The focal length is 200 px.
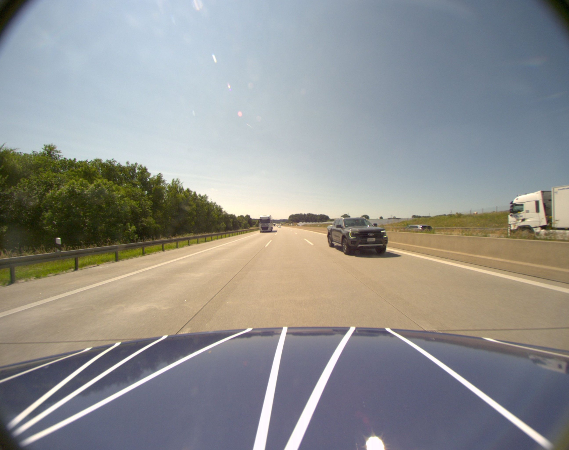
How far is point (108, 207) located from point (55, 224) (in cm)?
328

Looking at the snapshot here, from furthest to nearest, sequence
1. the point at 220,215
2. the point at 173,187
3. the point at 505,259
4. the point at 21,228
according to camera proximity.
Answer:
the point at 220,215 > the point at 173,187 > the point at 21,228 > the point at 505,259

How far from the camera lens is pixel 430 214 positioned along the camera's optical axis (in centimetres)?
4572

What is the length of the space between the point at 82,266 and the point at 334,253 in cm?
1235

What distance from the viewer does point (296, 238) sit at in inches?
882

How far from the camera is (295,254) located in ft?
35.9

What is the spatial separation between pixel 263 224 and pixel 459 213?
39.6 metres

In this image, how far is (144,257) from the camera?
12.3 metres

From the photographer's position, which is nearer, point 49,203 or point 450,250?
point 450,250

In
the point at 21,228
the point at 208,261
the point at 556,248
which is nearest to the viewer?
the point at 556,248

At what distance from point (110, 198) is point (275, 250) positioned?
15093mm

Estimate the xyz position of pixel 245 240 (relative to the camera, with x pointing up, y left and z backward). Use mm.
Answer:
(-1505, 4642, -23184)

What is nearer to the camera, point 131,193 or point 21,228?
point 21,228

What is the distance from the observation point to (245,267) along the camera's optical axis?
8147mm

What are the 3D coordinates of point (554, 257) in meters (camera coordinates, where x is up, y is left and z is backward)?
(-0.70, -6.32, -4.69)

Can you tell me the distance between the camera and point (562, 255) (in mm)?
4564

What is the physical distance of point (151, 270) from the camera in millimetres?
8418

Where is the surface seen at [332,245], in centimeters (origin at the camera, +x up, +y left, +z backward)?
(-135, -350, -1499)

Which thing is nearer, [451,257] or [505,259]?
[505,259]

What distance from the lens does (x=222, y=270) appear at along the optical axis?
763 centimetres

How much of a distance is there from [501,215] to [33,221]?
5627 cm

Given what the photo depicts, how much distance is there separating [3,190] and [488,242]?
31.7 m

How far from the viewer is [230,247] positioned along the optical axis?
51.3 feet
